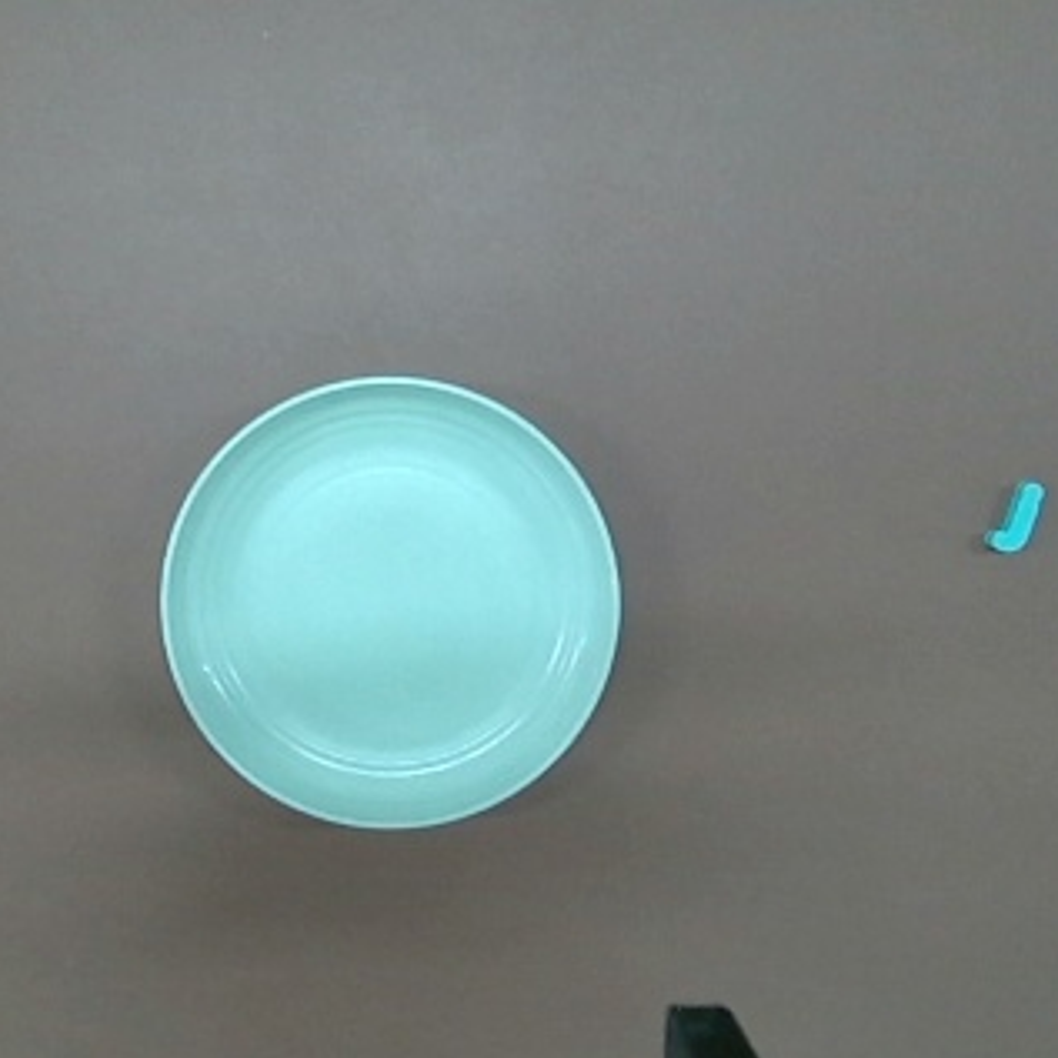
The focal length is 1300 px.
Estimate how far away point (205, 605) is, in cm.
57.2
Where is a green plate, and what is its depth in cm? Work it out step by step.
Location: (392, 562)
Endpoints: (231, 443), (552, 764)
Span in the image = √((552 - 231)² + (764 - 443)²) = 454 px
Actual span ≈ 19.7 cm
Distance = focal length · actual span / span in the image = 1300 · 19.7 / 454 = 56.4 cm
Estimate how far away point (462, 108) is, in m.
0.553
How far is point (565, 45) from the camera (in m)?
0.549
